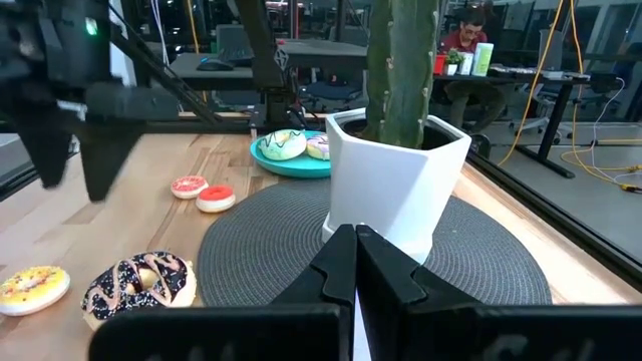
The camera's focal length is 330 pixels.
(1) From where the camera is, is the spot at pixel (183, 122) the more distant one compared to the spot at pixel (33, 174)? (yes/no)
Solution: yes
(2) Depth of the spot at pixel (173, 156) from the viewer? Roughly is fine.
Solution: 60 centimeters
(3) The spot at pixel (121, 201) — depth? Roughly is fine.
Solution: 45 centimeters
(4) Give an estimate of the distance between the spot at pixel (33, 174) and the spot at pixel (173, 156). Roughly is fine.
Solution: 20 centimeters
(5) Compared with the spot at pixel (60, 80), is the spot at pixel (545, 74) closer to the camera? (yes/no)
Solution: no
